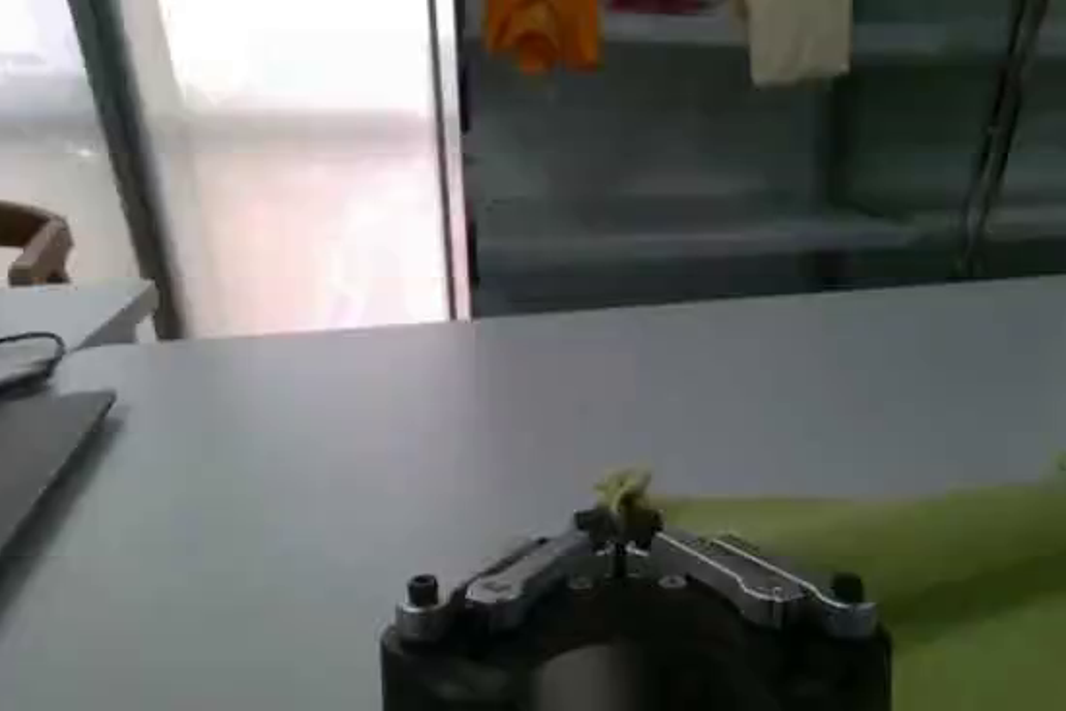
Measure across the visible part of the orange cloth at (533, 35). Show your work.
Physical size ≈ 17.5 cm
Endpoints: (485, 35), (597, 35)
Apparent size = 597 − 485 = 112 px
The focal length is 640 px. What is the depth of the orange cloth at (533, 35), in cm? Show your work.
Distance = focal length × physical size ÷ apparent size = 640 × 17.5 ÷ 112 = 100.0 cm
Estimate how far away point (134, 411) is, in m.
0.408
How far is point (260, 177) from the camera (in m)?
1.508
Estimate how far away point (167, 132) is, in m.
1.436
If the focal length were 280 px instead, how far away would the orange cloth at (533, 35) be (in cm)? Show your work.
Distance = focal length × physical size ÷ apparent size = 280 × 17.5 ÷ 112 = 43.8 cm
